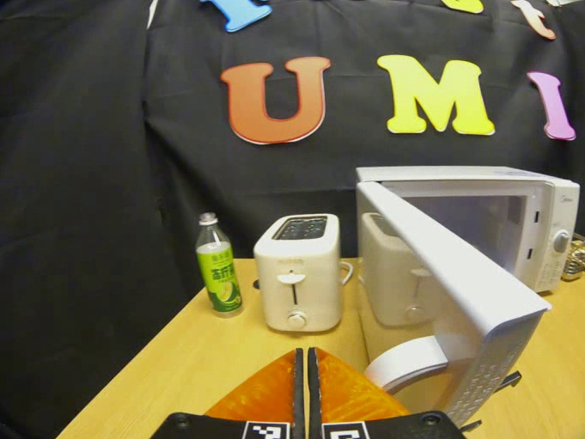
Input: Which is at a greater distance from the camera, the white toaster @ (299, 269) or the green-labelled bottle @ (218, 265)?
Output: The green-labelled bottle.
Input: Compared with the wooden table @ (178, 372), is the surface at (257, 131) closer to the camera? Answer yes or no.
Output: No.
Input: is the white microwave @ (521, 210) nearer to camera compared to the surface at (253, 302)
Answer yes or no.
Output: Yes.
Input: From the camera, how far is the surface at (89, 314)? I need it in millimetres.
Output: 545 mm.
